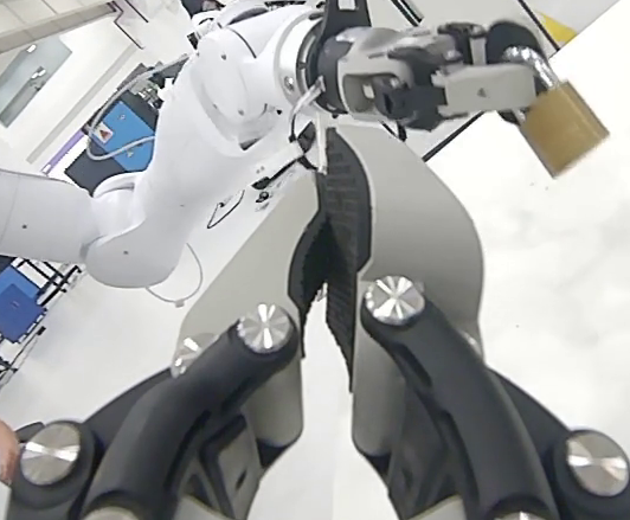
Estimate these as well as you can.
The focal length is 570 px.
(1) What's nearer the camera in this picture, the point at 518,57 or the point at 143,416?
Solution: the point at 143,416
(2) Which is farther from the spot the photo was taken from, the point at 76,458 or the point at 325,180?
Solution: the point at 325,180
(3) Let me know the depth of the point at 38,147.
Solution: roughly 5491 mm
(4) What's the camera depth reading for the point at 251,462?
Solution: roughly 90 mm
(5) Where along the depth axis is the point at 399,332, counting from the camera?
Solution: roughly 86 mm
